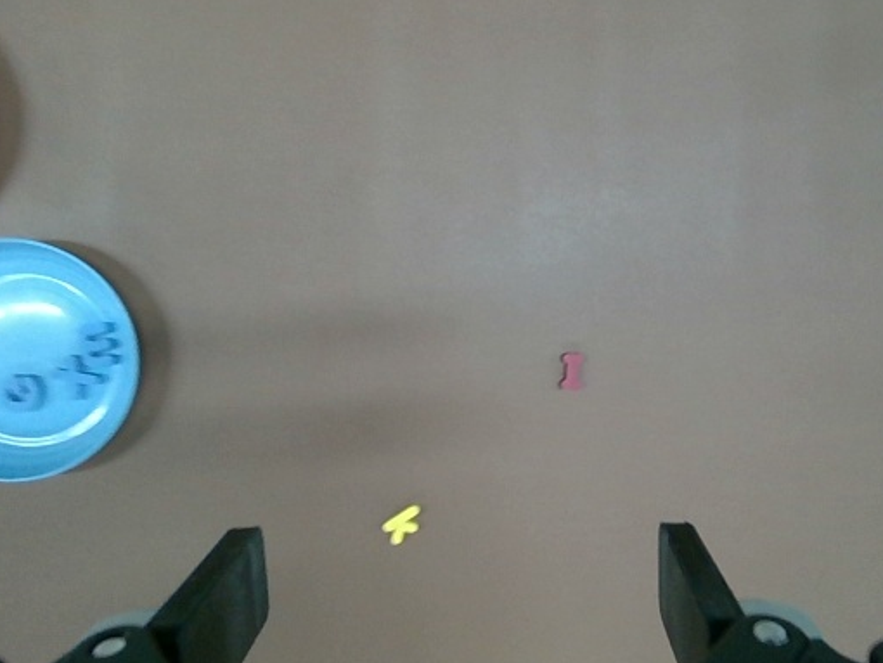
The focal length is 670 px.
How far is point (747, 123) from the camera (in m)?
0.597
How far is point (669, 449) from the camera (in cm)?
60.4
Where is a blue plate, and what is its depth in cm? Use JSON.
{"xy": [44, 341], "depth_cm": 55.9}
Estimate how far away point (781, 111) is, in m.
0.598
